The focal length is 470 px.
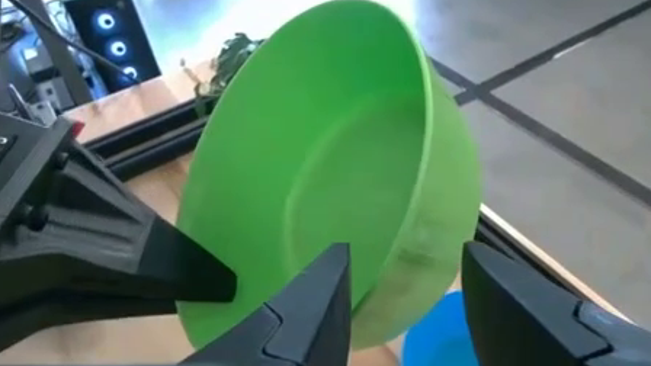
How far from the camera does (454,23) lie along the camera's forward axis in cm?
245.7

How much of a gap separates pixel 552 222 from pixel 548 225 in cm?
1.9

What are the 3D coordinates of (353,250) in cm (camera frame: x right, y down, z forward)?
(1.1, 2.5, 17.7)

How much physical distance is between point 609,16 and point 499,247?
2533 mm

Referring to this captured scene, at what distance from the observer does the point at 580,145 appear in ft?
5.591

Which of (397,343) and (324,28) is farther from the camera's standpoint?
(397,343)

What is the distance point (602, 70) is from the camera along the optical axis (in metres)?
2.035

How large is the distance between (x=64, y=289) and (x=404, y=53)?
13.4cm

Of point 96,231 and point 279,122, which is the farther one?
point 279,122

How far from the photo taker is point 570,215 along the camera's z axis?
4.842 ft

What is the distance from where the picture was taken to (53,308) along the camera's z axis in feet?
0.522

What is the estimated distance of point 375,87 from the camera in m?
0.183

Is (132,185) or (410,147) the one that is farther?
(132,185)

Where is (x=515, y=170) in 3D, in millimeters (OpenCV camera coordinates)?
(681, -45, 1646)

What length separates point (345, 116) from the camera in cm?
19.8

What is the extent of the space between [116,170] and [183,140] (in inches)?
3.18

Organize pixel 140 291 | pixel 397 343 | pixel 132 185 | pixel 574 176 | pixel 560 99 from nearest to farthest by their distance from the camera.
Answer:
pixel 140 291 < pixel 397 343 < pixel 132 185 < pixel 574 176 < pixel 560 99

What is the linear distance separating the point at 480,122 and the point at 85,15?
1617 mm

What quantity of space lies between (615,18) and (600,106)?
32.59 inches

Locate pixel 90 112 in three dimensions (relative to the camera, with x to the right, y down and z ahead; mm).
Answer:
(-308, -93, 662)

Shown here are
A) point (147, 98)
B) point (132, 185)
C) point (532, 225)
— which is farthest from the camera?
point (532, 225)

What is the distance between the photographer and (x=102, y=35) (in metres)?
2.012

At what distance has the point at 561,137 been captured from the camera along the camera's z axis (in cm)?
174.8
